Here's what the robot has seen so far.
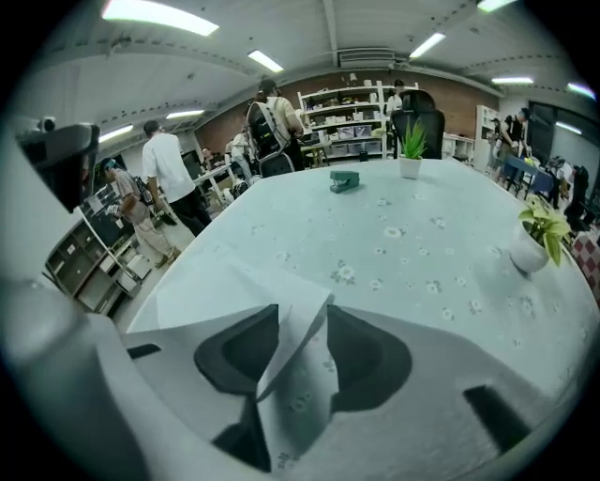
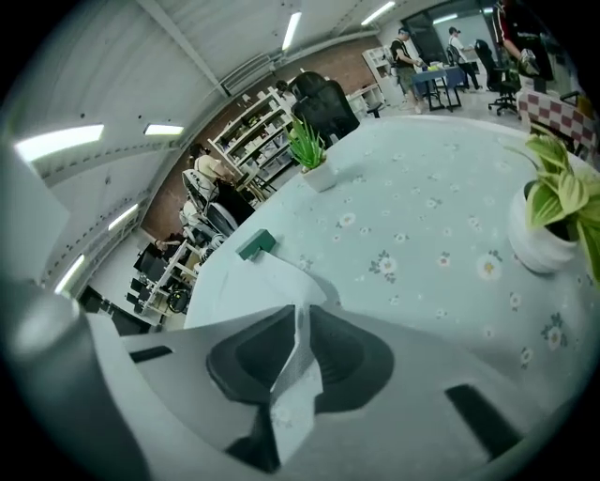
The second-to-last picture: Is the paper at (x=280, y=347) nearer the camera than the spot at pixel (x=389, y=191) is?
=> Yes
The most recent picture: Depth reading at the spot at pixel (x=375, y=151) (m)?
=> The spot at pixel (x=375, y=151) sits about 0.231 metres away.
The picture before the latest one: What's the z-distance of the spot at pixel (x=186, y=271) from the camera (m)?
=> Roughly 0.187 metres from the viewpoint.
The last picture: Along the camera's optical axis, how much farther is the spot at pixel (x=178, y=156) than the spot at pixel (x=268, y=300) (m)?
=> It's 2.912 metres farther away.
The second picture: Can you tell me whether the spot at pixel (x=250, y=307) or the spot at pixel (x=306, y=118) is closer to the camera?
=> The spot at pixel (x=250, y=307), by the look of it.
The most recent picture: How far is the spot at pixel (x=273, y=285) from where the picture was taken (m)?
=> 0.162 metres, roughly.
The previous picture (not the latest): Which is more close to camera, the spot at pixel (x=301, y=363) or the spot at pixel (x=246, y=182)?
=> It looks like the spot at pixel (x=301, y=363) is nearer.
